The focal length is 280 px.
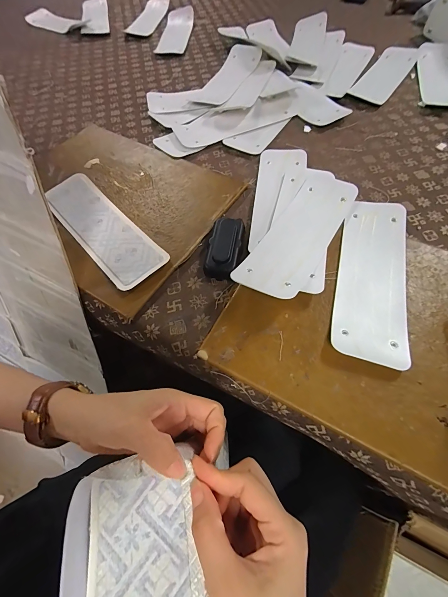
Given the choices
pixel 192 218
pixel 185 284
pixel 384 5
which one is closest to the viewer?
pixel 185 284

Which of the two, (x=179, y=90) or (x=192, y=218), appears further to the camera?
(x=179, y=90)

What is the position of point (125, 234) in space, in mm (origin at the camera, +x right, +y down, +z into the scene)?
(-156, -101, 441)

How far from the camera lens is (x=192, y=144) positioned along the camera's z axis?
0.564 metres

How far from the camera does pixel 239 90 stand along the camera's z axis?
2.113 ft

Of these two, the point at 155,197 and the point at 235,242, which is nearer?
the point at 235,242

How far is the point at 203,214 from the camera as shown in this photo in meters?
0.461

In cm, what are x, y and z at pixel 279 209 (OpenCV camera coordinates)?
(9.2, -14.7, 45.5)

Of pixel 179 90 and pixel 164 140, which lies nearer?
pixel 164 140

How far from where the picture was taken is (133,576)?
193 millimetres

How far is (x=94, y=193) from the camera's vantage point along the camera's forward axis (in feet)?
1.605

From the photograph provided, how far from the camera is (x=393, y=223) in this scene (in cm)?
42.2

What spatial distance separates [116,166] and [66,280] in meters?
0.268

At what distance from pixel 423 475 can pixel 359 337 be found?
142 millimetres

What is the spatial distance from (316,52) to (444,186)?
21.98 inches

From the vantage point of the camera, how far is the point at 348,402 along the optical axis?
29.8 centimetres

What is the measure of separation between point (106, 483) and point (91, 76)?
0.949 metres

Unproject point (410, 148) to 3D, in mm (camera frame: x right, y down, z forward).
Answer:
(361, -291, 537)

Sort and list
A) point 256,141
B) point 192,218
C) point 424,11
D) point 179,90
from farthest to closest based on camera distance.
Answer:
point 424,11
point 179,90
point 256,141
point 192,218

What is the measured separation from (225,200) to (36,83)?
2.202 ft

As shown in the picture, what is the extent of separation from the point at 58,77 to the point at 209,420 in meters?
0.965

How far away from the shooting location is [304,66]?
71.4 cm

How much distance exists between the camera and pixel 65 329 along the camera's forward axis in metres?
0.498
